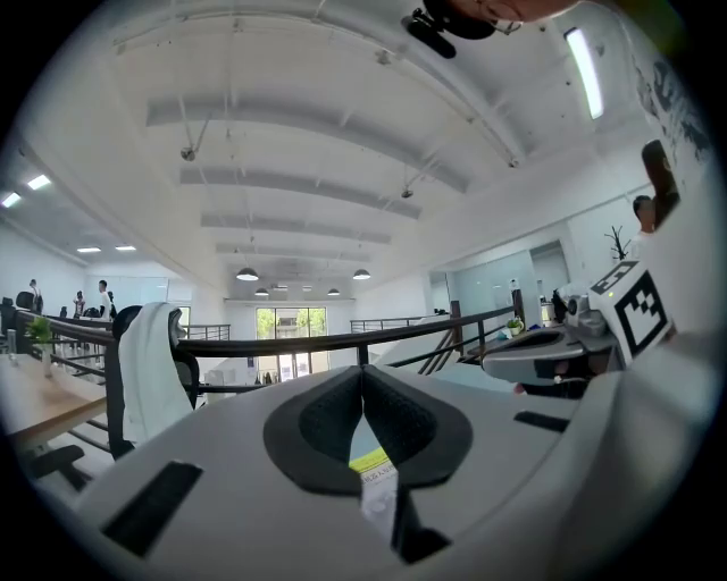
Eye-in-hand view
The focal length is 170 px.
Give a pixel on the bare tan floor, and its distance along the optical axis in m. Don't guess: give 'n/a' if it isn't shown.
n/a
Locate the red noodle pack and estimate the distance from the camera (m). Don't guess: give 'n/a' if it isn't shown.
n/a
Is a white ribbed ceiling visible? Answer yes or no.
Yes
